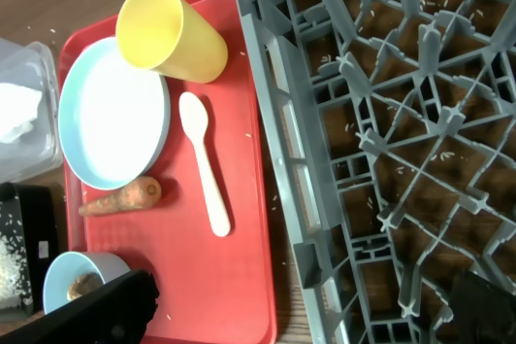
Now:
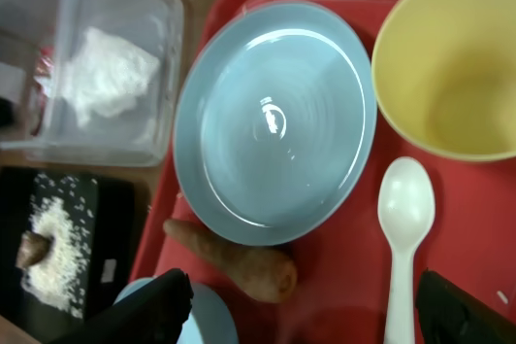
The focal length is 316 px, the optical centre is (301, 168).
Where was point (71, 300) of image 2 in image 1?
[21, 294]
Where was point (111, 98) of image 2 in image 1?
[11, 128]
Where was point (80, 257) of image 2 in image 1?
[20, 258]
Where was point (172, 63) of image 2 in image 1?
[52, 92]
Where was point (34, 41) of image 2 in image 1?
out of view
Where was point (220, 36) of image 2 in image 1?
[77, 64]
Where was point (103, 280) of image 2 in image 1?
[40, 256]
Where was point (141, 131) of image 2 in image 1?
[43, 146]
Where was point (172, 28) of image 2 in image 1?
[46, 68]
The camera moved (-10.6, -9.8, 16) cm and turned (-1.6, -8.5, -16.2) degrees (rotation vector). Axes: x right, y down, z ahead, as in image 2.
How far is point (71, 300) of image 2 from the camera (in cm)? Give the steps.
Match in image 1: (21, 294)
Lens distortion: small
Without the rotation = (21, 294) rotated by (1.6, 8.5, 16.2) degrees = (78, 204)
Disparity in y = 204 - 300 = -96 px
Pixels from centre = 204 - 168 = 36 px
Depth = (focal length * move down - pixels from centre * move ahead) / disparity = (316 * (-9.8) - 36 * 16) / (-96) = (-3096.8 - 576) / (-96) = -3672.8 / (-96) = 38.3 cm
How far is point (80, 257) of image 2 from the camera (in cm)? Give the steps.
Match in image 1: (20, 258)
Lens distortion: small
Without the rotation = (20, 258) rotated by (1.6, 8.5, 16.2) degrees = (85, 173)
Disparity in y = 173 - 257 = -84 px
Pixels from centre = 173 - 168 = 5 px
Depth = (focal length * move down - pixels from centre * move ahead) / disparity = (316 * (-9.8) - 5 * 16) / (-84) = (-3096.8 - 80) / (-84) = -3176.8 / (-84) = 37.8 cm
